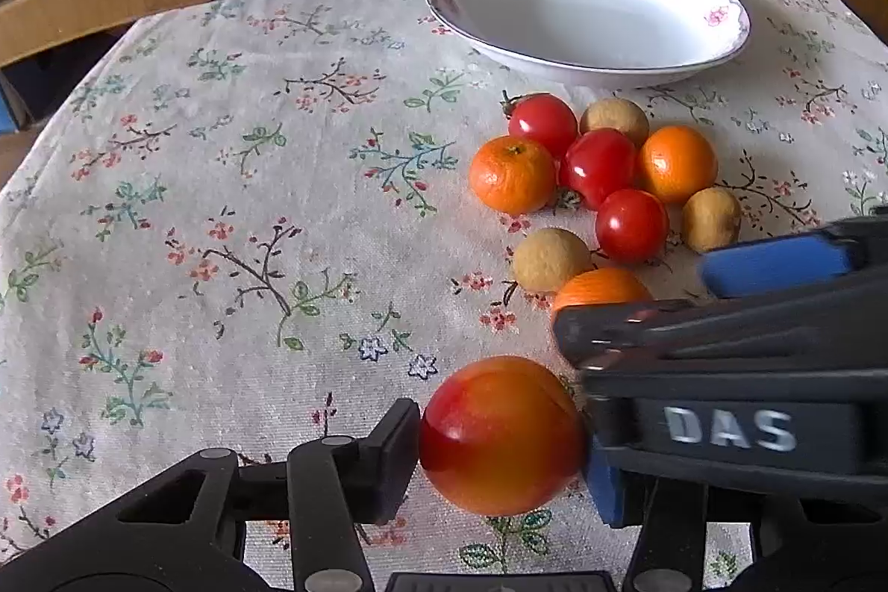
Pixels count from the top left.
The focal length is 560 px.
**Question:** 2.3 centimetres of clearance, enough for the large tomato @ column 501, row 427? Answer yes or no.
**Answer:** No

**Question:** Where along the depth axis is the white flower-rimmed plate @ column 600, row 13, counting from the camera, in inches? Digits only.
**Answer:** 12.3

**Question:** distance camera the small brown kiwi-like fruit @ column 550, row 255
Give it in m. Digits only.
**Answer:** 0.186

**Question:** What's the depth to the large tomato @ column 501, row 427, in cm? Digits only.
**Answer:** 12.4

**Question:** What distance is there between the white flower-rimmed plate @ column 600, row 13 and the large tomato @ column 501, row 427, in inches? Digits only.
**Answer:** 11.2

